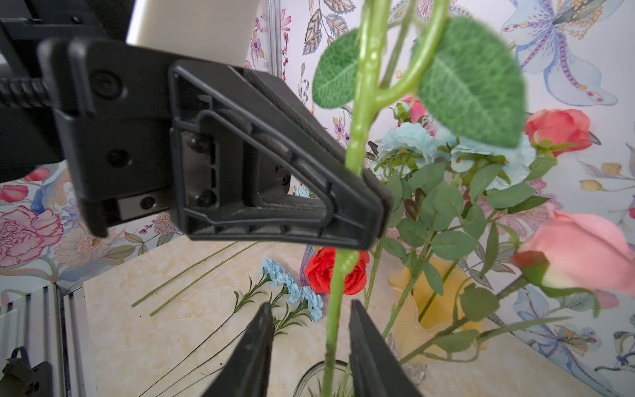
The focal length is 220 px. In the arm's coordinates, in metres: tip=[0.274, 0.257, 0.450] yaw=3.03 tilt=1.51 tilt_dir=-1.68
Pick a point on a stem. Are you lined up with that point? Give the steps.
Stem: at (437, 23)
Going straight down, the gripper lands at: (311, 317)
Gap right in the picture: about 0.028 m
Gap up in the picture: about 0.012 m
Picture right, in the arm's axes = (cos(yaw), sin(yaw)) = (cos(3.03), sin(3.03)) = (-0.994, 0.111)
Picture up, in the arm's axes = (-sin(yaw), cos(yaw)) = (-0.111, -0.994)
Move = gap right * picture right + gap up * picture up = 0.028 * (-0.994, 0.111) + 0.012 * (-0.111, -0.994) = (-0.029, -0.009) m
New position = tip + move = (0.274, 0.257) + (-0.029, -0.009) = (0.245, 0.248) m
Length of the move = sqrt((-0.029)^2 + (-0.009)^2) = 0.030 m
Lined up (within 0.02 m)? 0.030 >= 0.02, so no
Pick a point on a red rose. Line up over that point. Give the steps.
Red rose: at (318, 272)
Going straight down, the gripper lands at: (311, 317)
Gap right in the picture: about 0.015 m
Gap up in the picture: about 0.139 m
Picture right, in the arm's axes = (cos(yaw), sin(yaw)) = (cos(3.03), sin(3.03)) = (-0.994, 0.111)
Picture up, in the arm's axes = (-sin(yaw), cos(yaw)) = (-0.111, -0.994)
Move = gap right * picture right + gap up * picture up = 0.015 * (-0.994, 0.111) + 0.139 * (-0.111, -0.994) = (-0.030, -0.137) m
New position = tip + move = (0.274, 0.257) + (-0.030, -0.137) = (0.244, 0.120) m
Length of the move = sqrt((-0.030)^2 + (-0.137)^2) = 0.140 m
Already lined up (within 0.02 m)? 0.140 >= 0.02, so no
